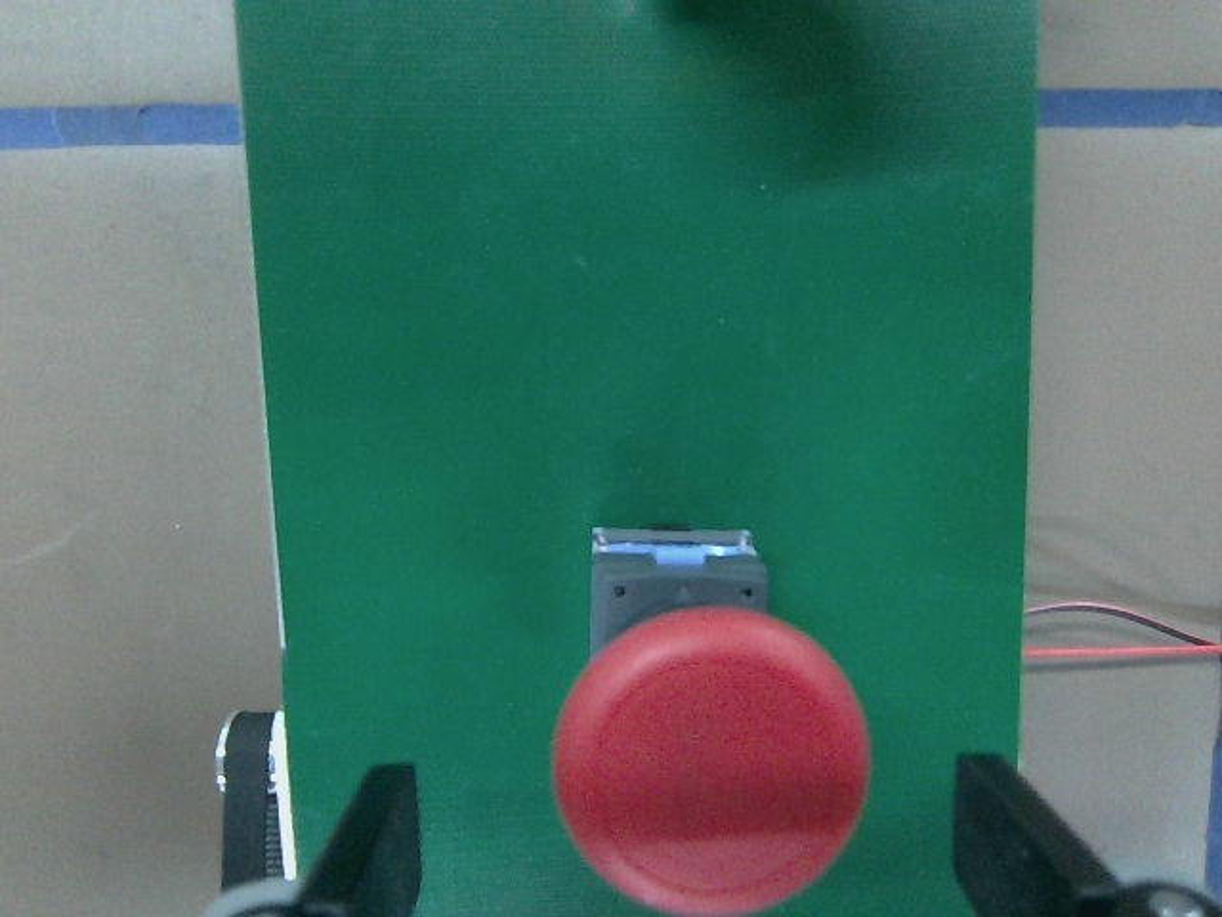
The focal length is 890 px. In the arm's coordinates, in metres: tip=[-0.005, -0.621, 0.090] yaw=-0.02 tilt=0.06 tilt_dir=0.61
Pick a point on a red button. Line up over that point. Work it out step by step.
Red button: at (711, 763)
Going straight down, the gripper lands at: (680, 778)
Gap right in the image: about 0.003 m
Gap up in the image: about 0.011 m
Image right, in the arm's axes = (cos(yaw), sin(yaw)) = (cos(-0.02), sin(-0.02)) = (1.000, -0.020)
Image up, in the arm's axes = (-sin(yaw), cos(yaw)) = (0.020, 1.000)
Move = gap right * image right + gap up * image up = 0.003 * (1.000, -0.020) + 0.011 * (0.020, 1.000) = (0.003, 0.011) m
New position = tip + move = (-0.005, -0.621) + (0.003, 0.011) = (-0.002, -0.610) m
Distance to move = sqrt(0.003^2 + 0.011^2) = 0.011 m
Lined up before moving (within 0.02 m)? 0.011 < 0.02, so yes
